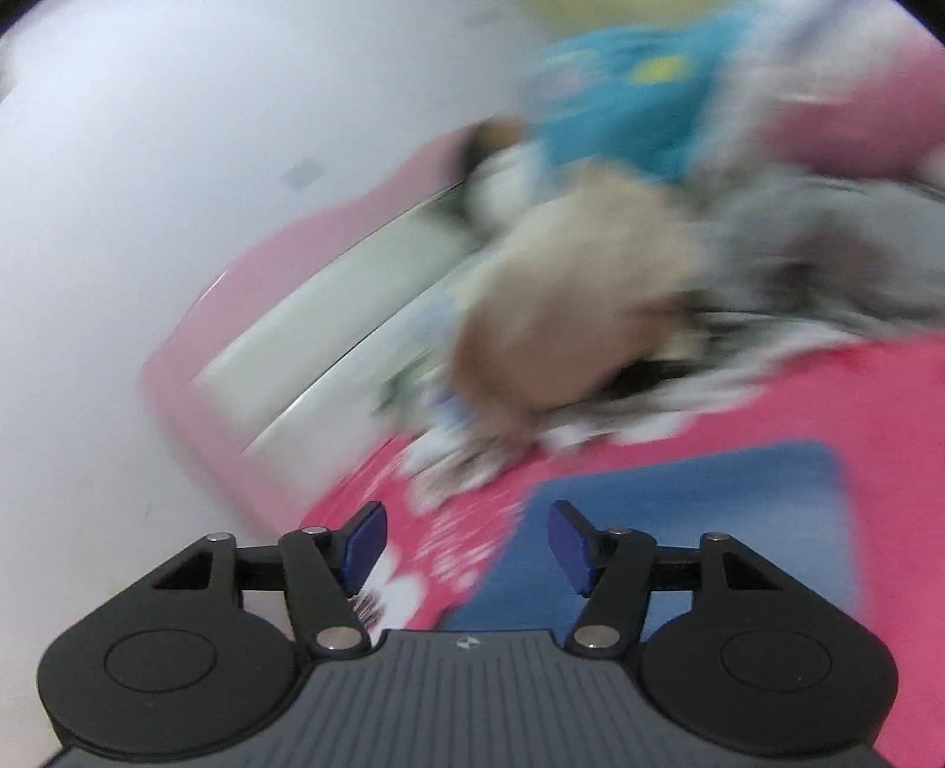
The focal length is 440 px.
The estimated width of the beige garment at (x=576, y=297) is 173 millimetres.
